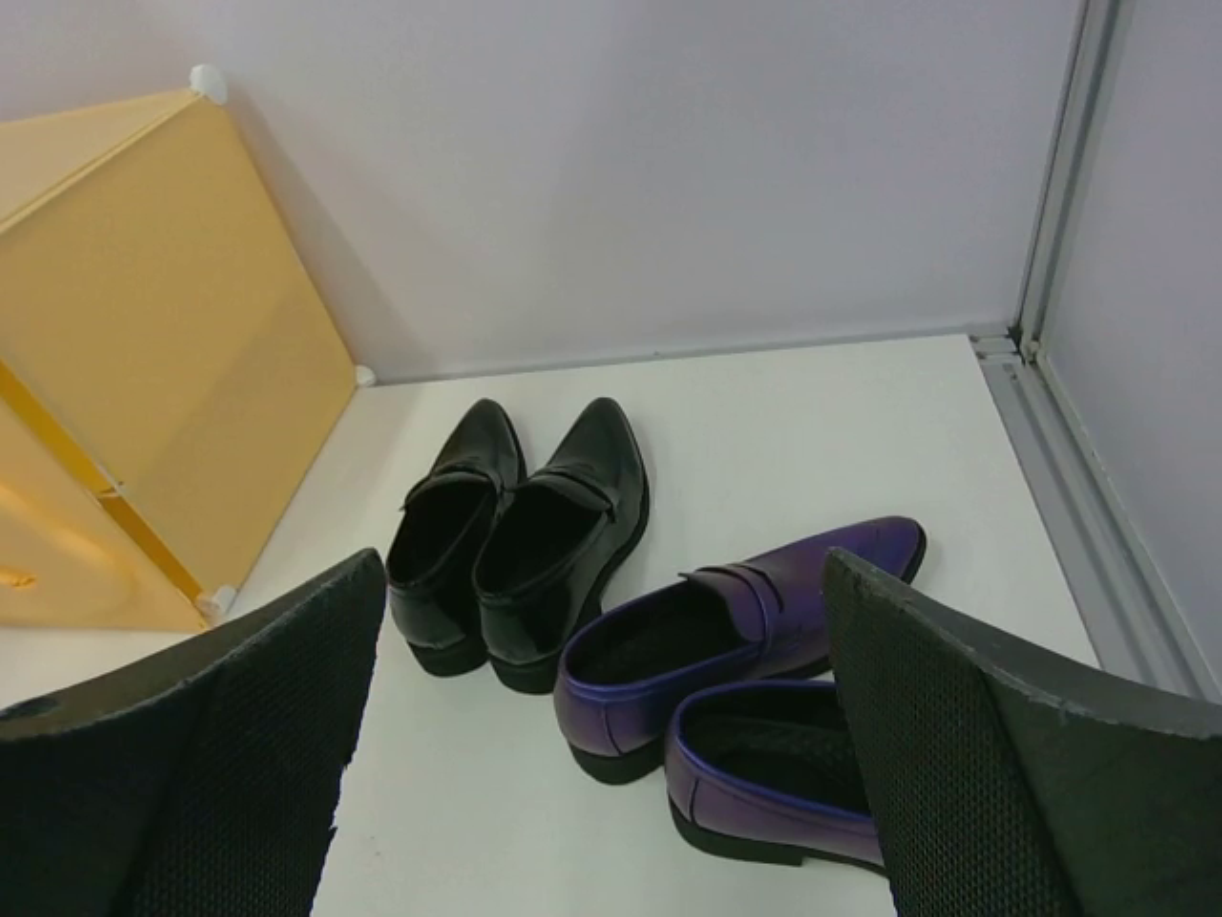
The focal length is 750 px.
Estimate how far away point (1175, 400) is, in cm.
52.3
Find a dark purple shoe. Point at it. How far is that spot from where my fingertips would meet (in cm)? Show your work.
Where the fingertips would meet: at (597, 564), depth ≈ 14.9 cm
Dark purple shoe: at (766, 788), depth ≈ 40.7 cm
Ahead = object depth - fingertip depth = 40.7 - 14.9 = 25.8 cm
Right of the fingertips ≈ 8.9 cm
Down from the fingertips ≈ 15.9 cm
Distance = √(ahead² + right² + down²) = √(25.8² + 8.9² + 15.9²) = 31.6 cm
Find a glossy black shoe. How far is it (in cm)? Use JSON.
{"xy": [451, 511], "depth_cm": 60.5}
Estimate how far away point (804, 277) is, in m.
0.794
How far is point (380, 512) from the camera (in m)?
0.754
